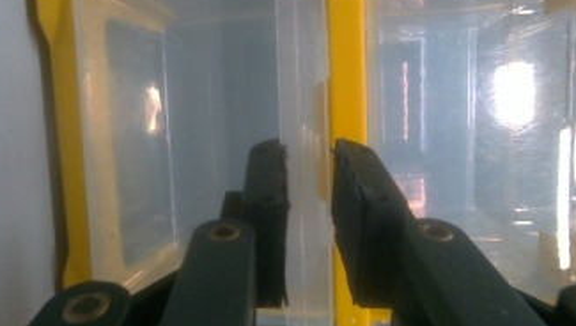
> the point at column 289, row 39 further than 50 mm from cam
Yes
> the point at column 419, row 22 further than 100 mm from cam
Yes
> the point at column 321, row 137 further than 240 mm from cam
No
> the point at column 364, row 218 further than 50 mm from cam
Yes
